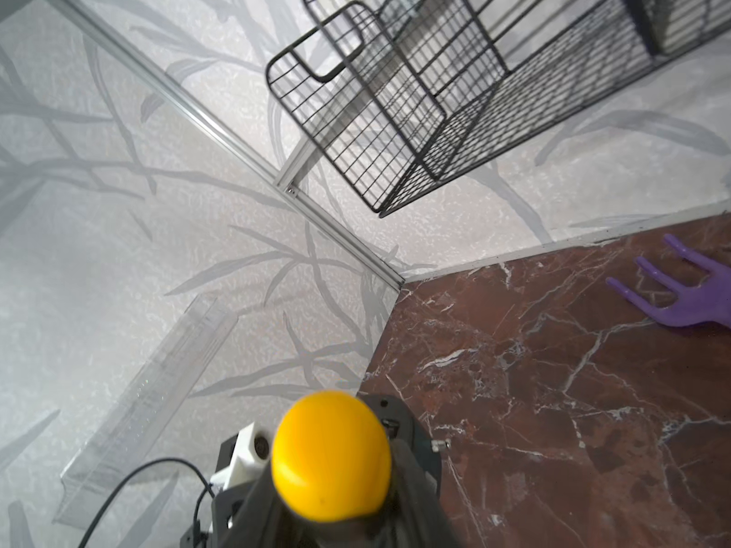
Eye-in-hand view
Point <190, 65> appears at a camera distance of 55.9cm.
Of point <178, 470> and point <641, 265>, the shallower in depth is point <641, 265>.
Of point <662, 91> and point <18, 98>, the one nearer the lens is point <662, 91>.
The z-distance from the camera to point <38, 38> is 52.5cm.
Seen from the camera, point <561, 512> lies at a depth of 31.9cm.
